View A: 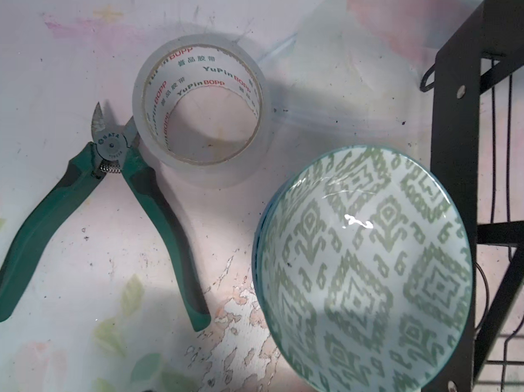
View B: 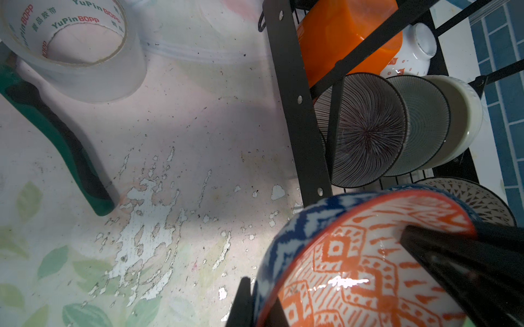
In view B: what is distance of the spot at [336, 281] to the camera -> I'd say 12.8 cm.
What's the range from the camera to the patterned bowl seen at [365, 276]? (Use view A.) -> 18.6 cm.
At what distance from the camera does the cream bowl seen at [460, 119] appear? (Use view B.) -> Its depth is about 20.6 cm.
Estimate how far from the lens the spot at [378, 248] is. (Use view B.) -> Around 11.9 cm.
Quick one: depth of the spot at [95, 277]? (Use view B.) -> The camera is 16.8 cm from the spot at [95, 277].
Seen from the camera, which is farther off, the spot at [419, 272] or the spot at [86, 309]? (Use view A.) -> That would be the spot at [86, 309].
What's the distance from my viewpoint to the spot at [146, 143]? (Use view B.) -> 19.7 cm or so.
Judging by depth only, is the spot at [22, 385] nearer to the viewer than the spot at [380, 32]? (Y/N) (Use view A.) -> Y
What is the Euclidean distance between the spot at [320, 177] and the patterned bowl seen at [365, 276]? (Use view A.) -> Roughly 7.6 cm.
